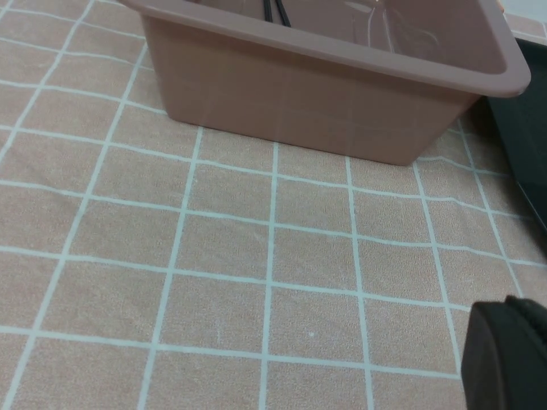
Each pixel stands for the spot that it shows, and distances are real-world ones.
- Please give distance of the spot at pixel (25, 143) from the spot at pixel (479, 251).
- 263 mm or so.
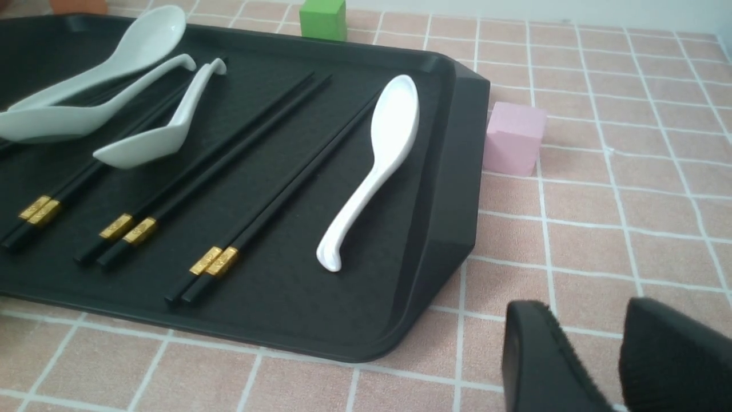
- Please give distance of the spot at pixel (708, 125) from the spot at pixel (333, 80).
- 324 mm or so.
